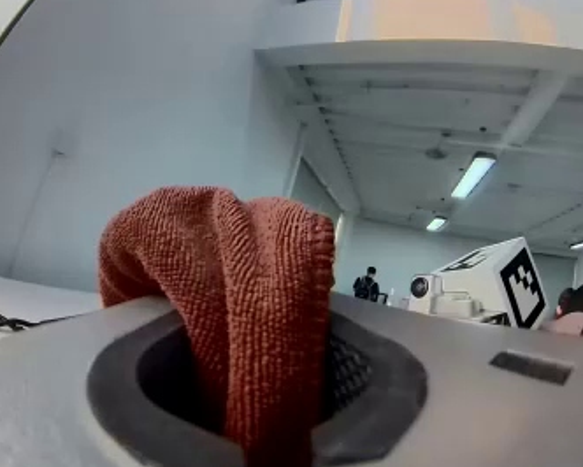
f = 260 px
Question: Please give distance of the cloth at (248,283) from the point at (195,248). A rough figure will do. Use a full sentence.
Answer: The estimated distance from the point at (195,248) to the cloth at (248,283) is 2 cm.

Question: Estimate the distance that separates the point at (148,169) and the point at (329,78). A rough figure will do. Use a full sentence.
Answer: The point at (329,78) lies at a distance from the point at (148,169) of about 164 cm.

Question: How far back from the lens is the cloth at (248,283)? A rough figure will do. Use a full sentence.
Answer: The z-distance from the camera to the cloth at (248,283) is 8 cm.

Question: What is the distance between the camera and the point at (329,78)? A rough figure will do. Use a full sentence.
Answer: The point at (329,78) is at a depth of 192 cm.

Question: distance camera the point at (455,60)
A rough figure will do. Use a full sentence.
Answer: The point at (455,60) sits 114 cm from the camera.

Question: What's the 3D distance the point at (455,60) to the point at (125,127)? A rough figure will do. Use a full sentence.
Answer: The 3D distance between the point at (455,60) and the point at (125,127) comes to 169 cm.

